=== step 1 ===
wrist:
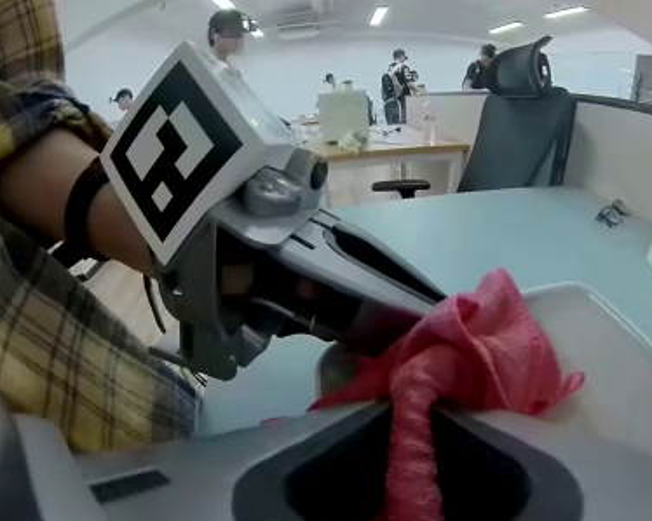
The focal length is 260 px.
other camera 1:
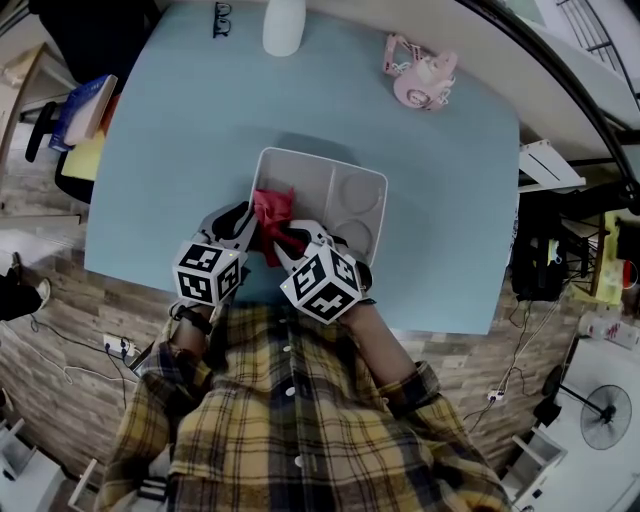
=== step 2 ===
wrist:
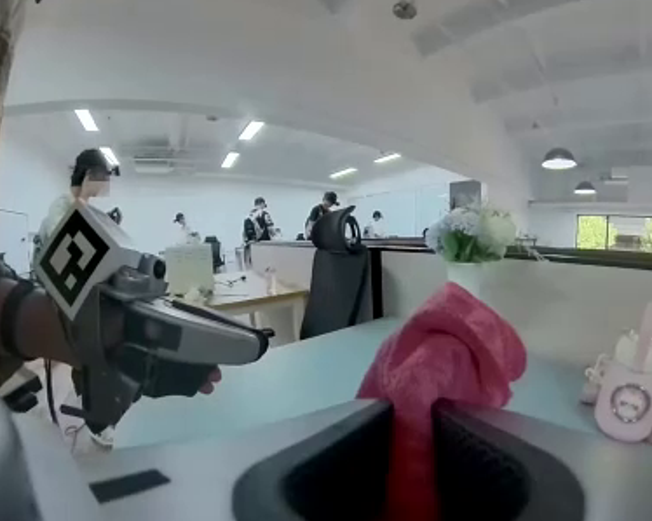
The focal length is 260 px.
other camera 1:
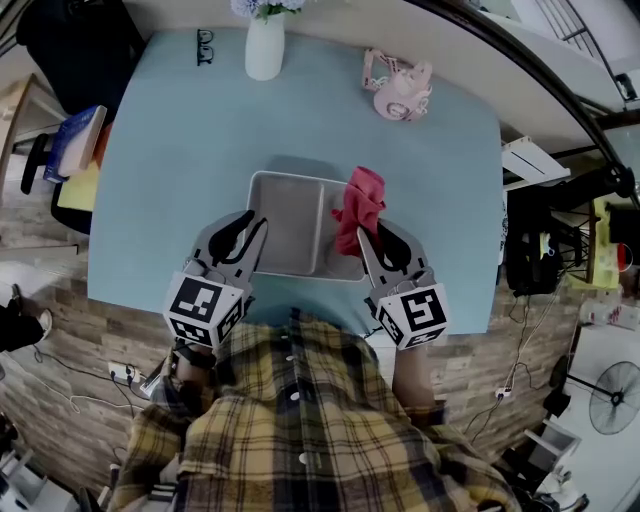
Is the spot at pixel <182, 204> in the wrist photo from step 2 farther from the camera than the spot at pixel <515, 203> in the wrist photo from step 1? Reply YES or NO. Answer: YES
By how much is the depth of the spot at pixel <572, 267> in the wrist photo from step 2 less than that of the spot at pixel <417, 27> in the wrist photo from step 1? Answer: 357.8 centimetres
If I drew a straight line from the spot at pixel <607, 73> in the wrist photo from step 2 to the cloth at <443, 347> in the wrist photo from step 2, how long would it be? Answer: about 465.2 centimetres
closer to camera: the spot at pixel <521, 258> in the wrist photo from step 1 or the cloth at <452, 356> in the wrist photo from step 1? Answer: the cloth at <452, 356> in the wrist photo from step 1
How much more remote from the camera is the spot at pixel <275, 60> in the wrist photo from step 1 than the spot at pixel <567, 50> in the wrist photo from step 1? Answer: about 209.8 centimetres
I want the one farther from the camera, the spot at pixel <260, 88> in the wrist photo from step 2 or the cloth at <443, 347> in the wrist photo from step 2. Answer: the spot at pixel <260, 88> in the wrist photo from step 2
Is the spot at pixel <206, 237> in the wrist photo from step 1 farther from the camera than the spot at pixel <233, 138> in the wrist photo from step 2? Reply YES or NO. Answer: NO
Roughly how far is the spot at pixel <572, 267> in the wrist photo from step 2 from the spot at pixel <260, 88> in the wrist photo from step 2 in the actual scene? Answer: about 309.1 centimetres
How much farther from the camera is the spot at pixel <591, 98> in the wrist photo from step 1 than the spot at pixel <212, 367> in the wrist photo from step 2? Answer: 17.3 centimetres
